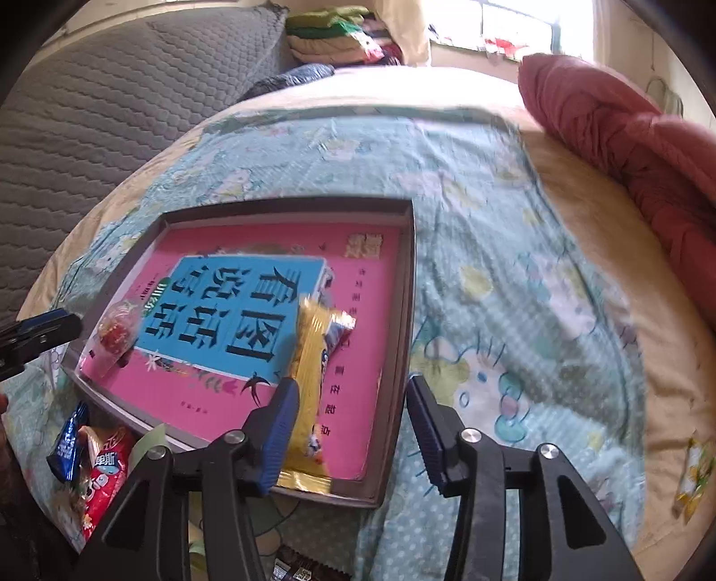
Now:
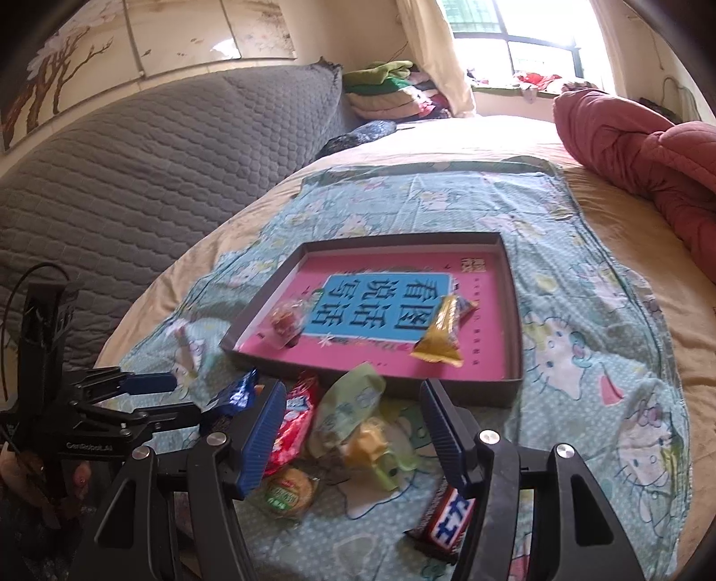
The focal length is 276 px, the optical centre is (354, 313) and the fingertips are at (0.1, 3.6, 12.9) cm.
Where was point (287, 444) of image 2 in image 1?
[94, 523]
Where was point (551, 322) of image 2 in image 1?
[471, 357]
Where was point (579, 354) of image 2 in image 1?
[509, 412]
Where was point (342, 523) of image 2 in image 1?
out of view
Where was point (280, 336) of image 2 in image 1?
[109, 353]
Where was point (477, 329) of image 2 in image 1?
[340, 366]
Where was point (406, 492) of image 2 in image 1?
out of view
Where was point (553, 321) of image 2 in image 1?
[475, 355]
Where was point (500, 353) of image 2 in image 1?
[367, 421]
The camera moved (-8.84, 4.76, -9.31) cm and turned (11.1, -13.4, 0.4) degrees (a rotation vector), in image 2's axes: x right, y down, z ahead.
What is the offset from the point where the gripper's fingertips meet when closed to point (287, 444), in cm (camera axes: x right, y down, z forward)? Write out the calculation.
In image 1: (94, 523)
Lens distortion: too large to triangulate
Estimated depth ≈ 16.9 cm
Right of the camera ≈ -4.6 cm
Down from the camera ≈ 9.0 cm
Offset = (right, down, depth) - fingertips = (-4.6, 9.0, 16.9) - (0.1, 3.6, 12.9) = (-4.7, 5.4, 4.0) cm
Would the fingertips close on that exact spot? no
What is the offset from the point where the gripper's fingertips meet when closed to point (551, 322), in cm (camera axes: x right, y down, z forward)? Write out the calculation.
In image 1: (471, 357)
Lens distortion: significant, but it mostly cancels in the depth
Corrected for the turn = (471, 357) rotated by (-11.1, 13.4, -0.4) degrees = (568, 425)
Parallax in y = 425 - 322 = 103 px
Pixels from centre = 425 - 313 = 112 px
Depth = (focal length · move down - pixels from centre · move ahead) / parallax = (276 · 4.76 - 112 · (-9.31)) / 103 = (1313.76 - (-1042.72)) / 103 = 2356.48 / 103 = 22.9 cm
Right of the camera ≈ 20.0 cm
Down from the camera ≈ 1.0 cm
Offset = (right, down, depth) - fingertips = (20.0, 1.0, 22.9) - (0.1, 3.6, 12.9) = (19.9, -2.6, 10.0) cm
Would the fingertips close on that exact spot? no
